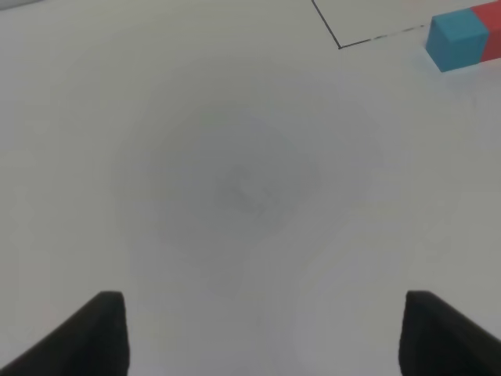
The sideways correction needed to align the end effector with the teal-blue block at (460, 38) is 179mm right.
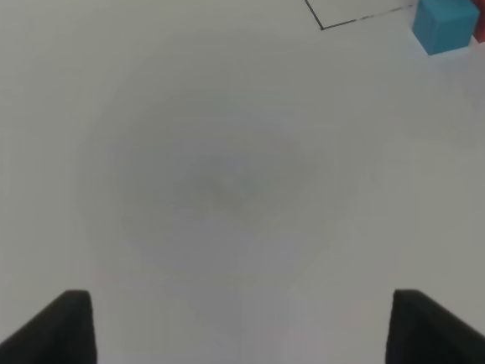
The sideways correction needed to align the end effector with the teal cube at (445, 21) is 174mm right.
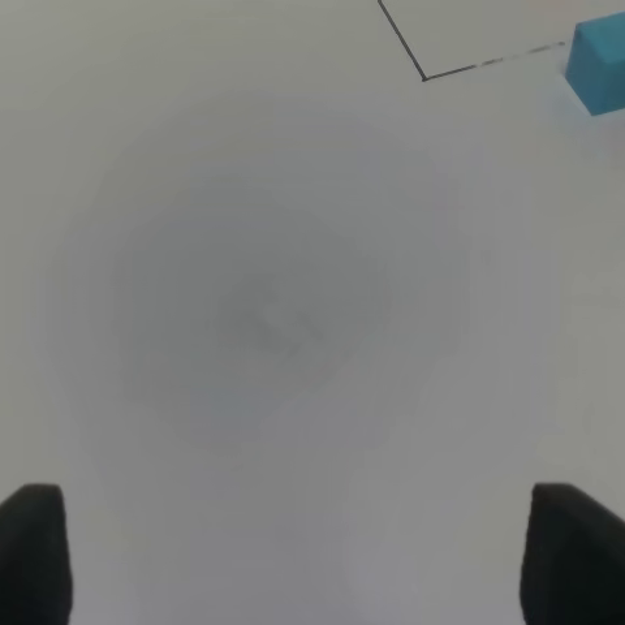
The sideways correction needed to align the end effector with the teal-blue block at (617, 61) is 176mm right.
